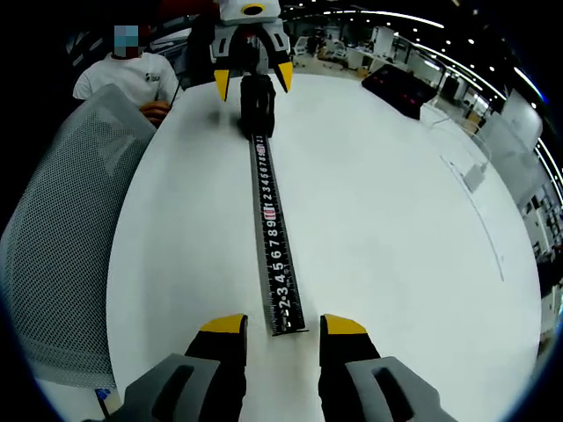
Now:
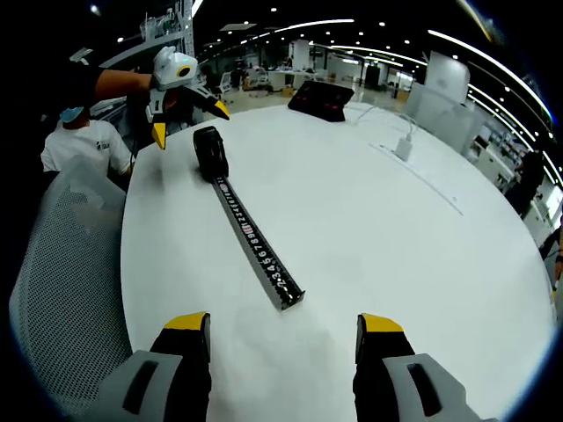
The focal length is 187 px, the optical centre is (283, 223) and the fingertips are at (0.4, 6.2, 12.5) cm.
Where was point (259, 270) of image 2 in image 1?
[265, 276]
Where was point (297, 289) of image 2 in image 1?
[300, 320]
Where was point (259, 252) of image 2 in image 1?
[272, 251]
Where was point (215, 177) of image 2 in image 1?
[255, 134]
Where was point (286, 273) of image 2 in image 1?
[295, 293]
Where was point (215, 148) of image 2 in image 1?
[262, 99]
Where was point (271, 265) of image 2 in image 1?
[281, 274]
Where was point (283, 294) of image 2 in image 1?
[281, 320]
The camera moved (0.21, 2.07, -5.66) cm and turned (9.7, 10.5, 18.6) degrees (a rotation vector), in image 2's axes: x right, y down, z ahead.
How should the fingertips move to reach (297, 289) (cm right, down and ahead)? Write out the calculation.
Match in image 1: (300, 320)
Lens distortion: small
Without the rotation = (300, 320) rotated by (-9.7, -10.5, -18.6) degrees = (304, 356)
Parallax in y = 356 - 289 = 67 px
Pixels from centre = 356 - 223 = 133 px
Depth = (focal length * move down - pixels from centre * move ahead) / parallax = (187 * 2.07 - 133 * (-5.66)) / 67 = (387.09 - (-752.78)) / 67 = 1139.87 / 67 = 17.0 cm
Right of the camera: about 1.4 cm
Down from the camera: about 6.3 cm
From the fingertips = (right, down, depth) - fingertips = (1.4, 6.3, 17.0) - (0.4, 6.2, 12.5) = (1.0, 0.1, 4.5) cm
Would the fingertips close on that exact spot? no
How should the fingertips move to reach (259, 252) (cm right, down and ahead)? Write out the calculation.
Match in image 1: (272, 251)
Lens distortion: small
Without the rotation = (272, 251) rotated by (-9.7, -10.5, -18.6) degrees = (252, 293)
Parallax in y = 293 - 252 = 41 px
Pixels from centre = 293 - 223 = 70 px
Depth = (focal length * move down - pixels from centre * move ahead) / parallax = (187 * 2.07 - 70 * (-5.66)) / 41 = (387.09 - (-396.2)) / 41 = 783.29 / 41 = 19.1 cm
Right of the camera = (x - centre x) * depth / focal length = (259 - 283) * 19.1 / 187 = -2.5 cm
Down from the camera = (y - centre y) * depth / focal length = (252 - 223) * 19.1 / 187 = 3.0 cm
From the fingertips = (right, down, depth) - fingertips = (-2.5, 3.0, 19.1) - (0.4, 6.2, 12.5) = (-2.9, -3.2, 6.6) cm
Would the fingertips close on that exact spot? no
